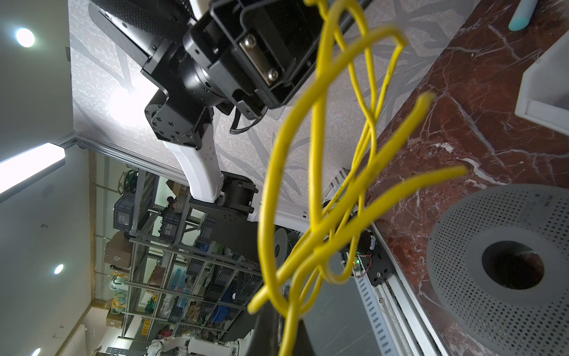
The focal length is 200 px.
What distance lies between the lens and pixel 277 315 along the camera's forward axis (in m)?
0.074

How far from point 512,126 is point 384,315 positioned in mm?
414

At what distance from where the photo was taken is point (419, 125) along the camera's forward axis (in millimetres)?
528

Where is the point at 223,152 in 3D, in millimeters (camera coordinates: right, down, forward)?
(-203, -97, 756)

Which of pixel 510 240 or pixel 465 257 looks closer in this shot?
pixel 510 240

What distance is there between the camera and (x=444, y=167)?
0.431 metres

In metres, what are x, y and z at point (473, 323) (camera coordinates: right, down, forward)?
(0.257, 0.176, 0.262)

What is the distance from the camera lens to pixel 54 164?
1.883 feet

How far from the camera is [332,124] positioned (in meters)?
0.711

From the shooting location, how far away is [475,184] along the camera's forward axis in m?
0.371

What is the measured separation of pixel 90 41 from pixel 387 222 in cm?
93.9

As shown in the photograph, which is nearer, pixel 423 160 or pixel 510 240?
pixel 510 240

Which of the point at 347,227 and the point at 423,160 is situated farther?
the point at 423,160

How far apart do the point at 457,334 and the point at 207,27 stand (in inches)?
19.87

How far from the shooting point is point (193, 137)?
0.812 ft

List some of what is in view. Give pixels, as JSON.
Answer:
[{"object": "strands", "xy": [317, 147]}]

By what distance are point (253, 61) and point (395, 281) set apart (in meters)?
0.510

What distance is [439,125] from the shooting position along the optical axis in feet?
1.565
